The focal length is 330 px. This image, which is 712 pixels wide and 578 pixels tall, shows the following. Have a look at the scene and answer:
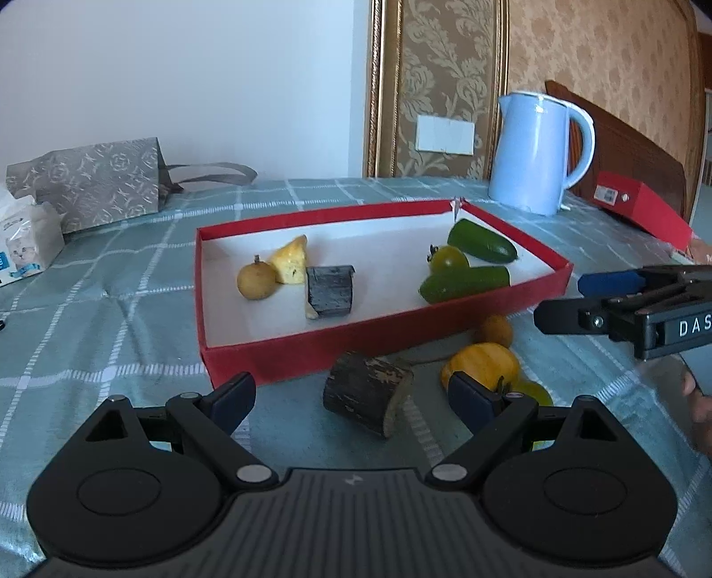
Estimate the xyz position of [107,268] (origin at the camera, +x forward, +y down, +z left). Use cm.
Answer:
(29.0, -3.0, 26.5)

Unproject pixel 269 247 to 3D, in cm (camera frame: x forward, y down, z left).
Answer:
(32.9, -5.0, 8.4)

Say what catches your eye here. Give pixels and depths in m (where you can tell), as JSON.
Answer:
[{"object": "dark grey chunk", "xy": [329, 291], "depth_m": 0.218}, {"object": "small tan fruit", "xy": [256, 279], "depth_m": 0.242}, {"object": "pale yellow wedge", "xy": [292, 262], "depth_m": 0.263}, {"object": "red lid", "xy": [641, 206]}]

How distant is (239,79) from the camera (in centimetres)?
60.8

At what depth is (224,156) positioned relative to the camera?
2.265 feet

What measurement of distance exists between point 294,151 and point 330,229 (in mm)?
489

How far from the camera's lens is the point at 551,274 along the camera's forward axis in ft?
0.807

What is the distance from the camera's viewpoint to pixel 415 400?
0.585ft

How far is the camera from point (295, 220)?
337 mm

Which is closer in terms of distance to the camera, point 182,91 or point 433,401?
point 433,401

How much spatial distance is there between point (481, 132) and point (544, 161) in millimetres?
323

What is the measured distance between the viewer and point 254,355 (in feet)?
0.546

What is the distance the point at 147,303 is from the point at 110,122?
637mm

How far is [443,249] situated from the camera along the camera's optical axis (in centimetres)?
28.0

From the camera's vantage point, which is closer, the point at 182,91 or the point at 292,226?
the point at 292,226

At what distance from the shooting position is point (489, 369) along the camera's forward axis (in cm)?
16.6

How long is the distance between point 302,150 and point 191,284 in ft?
1.924

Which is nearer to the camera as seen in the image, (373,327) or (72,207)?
(373,327)
